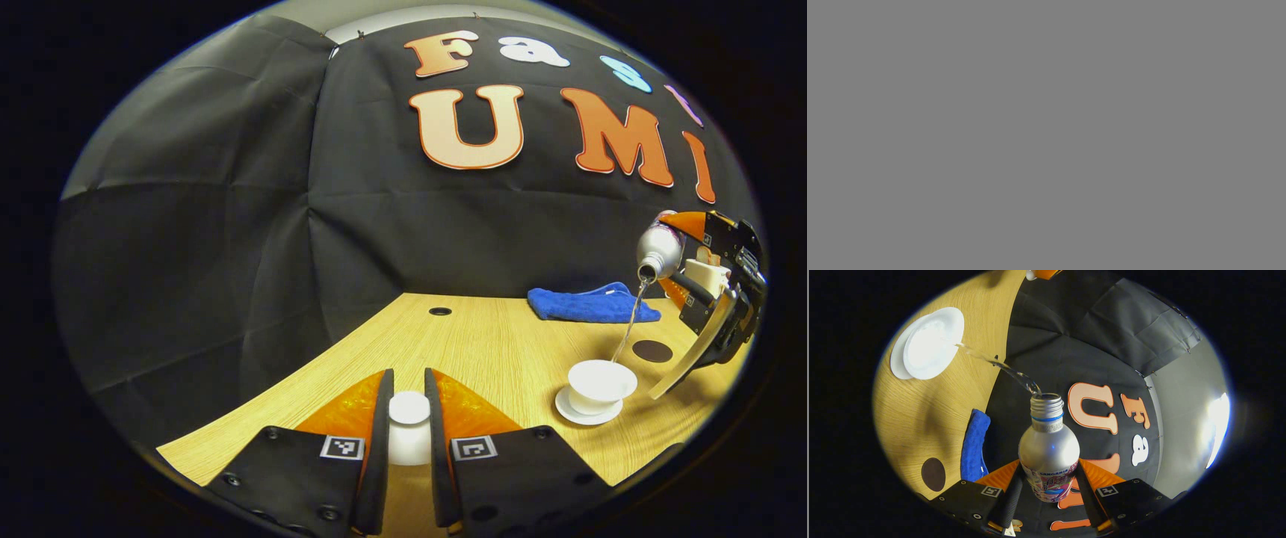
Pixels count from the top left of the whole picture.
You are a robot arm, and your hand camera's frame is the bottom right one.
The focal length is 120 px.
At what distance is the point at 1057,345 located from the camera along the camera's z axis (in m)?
0.69

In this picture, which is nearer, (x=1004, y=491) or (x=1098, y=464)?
(x=1004, y=491)

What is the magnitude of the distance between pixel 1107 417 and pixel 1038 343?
655 millimetres

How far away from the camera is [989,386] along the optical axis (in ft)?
1.62

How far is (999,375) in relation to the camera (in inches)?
22.81

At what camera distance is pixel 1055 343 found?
0.69m

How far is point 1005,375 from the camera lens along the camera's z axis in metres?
0.58

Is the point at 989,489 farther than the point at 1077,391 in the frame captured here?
No

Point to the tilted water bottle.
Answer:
(1048, 452)

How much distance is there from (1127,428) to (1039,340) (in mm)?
832

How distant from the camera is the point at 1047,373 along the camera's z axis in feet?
2.00

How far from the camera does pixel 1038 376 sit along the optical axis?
0.59m

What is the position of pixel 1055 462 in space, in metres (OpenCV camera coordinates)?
(0.006, 0.052, 0.089)

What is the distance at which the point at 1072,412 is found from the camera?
53.5 cm

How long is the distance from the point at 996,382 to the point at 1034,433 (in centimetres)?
55.1

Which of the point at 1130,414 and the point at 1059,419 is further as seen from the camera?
the point at 1130,414

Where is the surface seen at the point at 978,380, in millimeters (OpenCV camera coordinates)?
(-237, -104, 353)

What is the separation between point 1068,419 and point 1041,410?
444 mm
